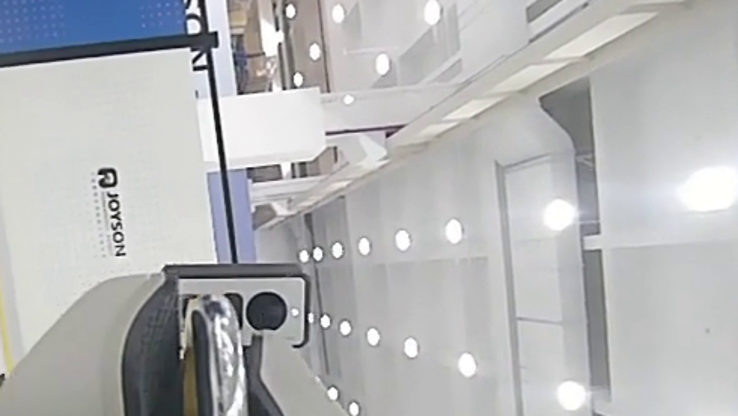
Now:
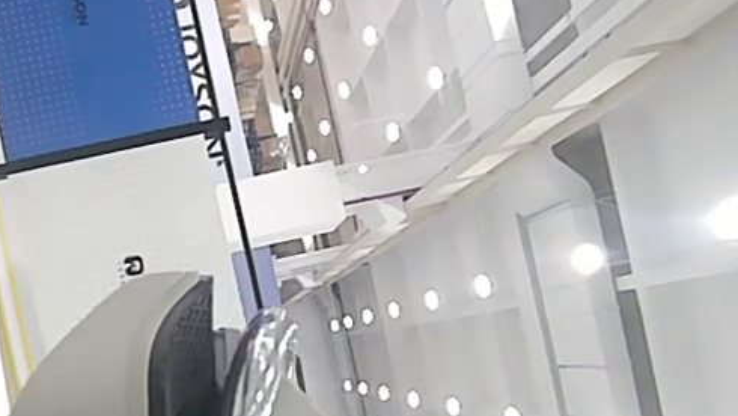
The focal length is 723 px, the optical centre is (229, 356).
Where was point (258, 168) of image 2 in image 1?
[242, 87]
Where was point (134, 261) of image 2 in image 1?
[108, 173]
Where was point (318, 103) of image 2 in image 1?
[310, 24]
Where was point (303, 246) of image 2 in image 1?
[280, 172]
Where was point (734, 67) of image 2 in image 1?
[729, 37]
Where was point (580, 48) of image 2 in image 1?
out of view
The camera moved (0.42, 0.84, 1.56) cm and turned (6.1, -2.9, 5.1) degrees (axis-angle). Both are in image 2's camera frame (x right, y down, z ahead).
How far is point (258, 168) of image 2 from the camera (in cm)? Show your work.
Same point in image 1: (242, 87)
Lens distortion: small
Without the rotation = (242, 87) rotated by (-6.1, 2.9, -5.1) degrees = (258, 170)
Disparity in y = 170 - 168 = 2 px, too small to triangulate
Depth by eye: about 758.0 cm
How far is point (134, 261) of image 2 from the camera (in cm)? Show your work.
Same point in image 1: (108, 173)
Lens distortion: small
Without the rotation = (108, 173) rotated by (-6.1, 2.9, -5.1) degrees = (135, 263)
Disparity in y = 263 - 261 = 2 px, too small to triangulate
Depth by eye: about 329.0 cm
